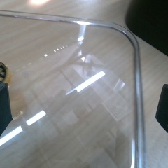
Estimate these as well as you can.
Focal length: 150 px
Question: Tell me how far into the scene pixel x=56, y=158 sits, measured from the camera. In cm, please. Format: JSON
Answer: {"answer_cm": 11.3}

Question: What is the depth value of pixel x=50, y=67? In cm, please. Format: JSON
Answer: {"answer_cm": 15.8}

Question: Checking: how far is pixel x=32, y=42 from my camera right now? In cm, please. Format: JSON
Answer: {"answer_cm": 17.7}

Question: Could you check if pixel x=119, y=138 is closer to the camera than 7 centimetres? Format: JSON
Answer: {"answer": false}

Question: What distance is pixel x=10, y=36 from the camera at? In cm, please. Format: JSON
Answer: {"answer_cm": 18.1}

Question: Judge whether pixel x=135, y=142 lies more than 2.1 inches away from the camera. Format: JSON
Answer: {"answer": true}

